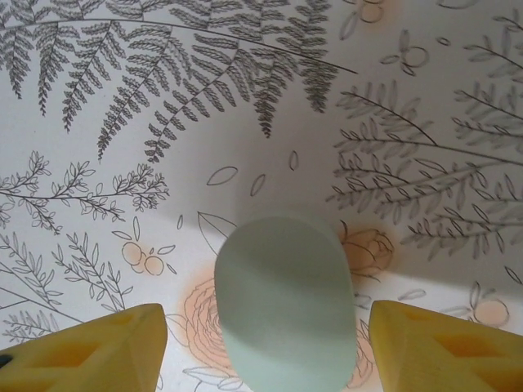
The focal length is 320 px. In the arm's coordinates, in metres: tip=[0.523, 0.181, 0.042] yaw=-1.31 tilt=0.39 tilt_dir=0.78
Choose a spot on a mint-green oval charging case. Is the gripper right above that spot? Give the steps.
Mint-green oval charging case: at (282, 273)
Where the gripper would land: (267, 317)
Offset right in the picture ≈ 0.005 m
Offset up in the picture ≈ 0.014 m
Picture right, in the arm's axes = (cos(yaw), sin(yaw)) = (cos(-1.31), sin(-1.31)) = (0.258, -0.966)
Picture up, in the arm's axes = (-sin(yaw), cos(yaw)) = (0.966, 0.258)
Move = offset right × picture right + offset up × picture up = 0.005 × (0.258, -0.966) + 0.014 × (0.966, 0.258) = (0.015, -0.001) m
New position = tip + move = (0.523, 0.181) + (0.015, -0.001) = (0.538, 0.180) m
Length of the move = √(0.015² + (-0.001)²) = 0.015 m
Lined up (within 0.02 m)? 0.015 < 0.02, so yes
